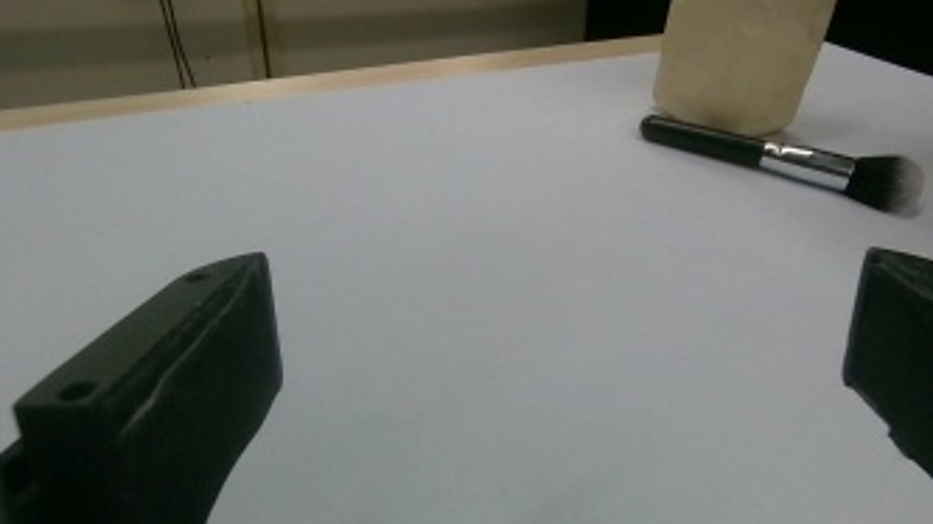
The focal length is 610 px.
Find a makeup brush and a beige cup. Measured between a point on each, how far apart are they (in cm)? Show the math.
Makeup brush: at (878, 180), depth ≈ 34.5 cm
Beige cup: at (752, 9), depth ≈ 35.9 cm
Gap across the image ≈ 12.2 cm
Depth gap = 35.9 − 34.5 = 1.4 cm
Straight-line distance = √(gap across the image² + depth gap²) = √(12.2² + 1.4²) = 12.3 cm
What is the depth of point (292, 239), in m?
0.278
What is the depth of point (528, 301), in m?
0.255
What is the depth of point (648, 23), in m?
1.324
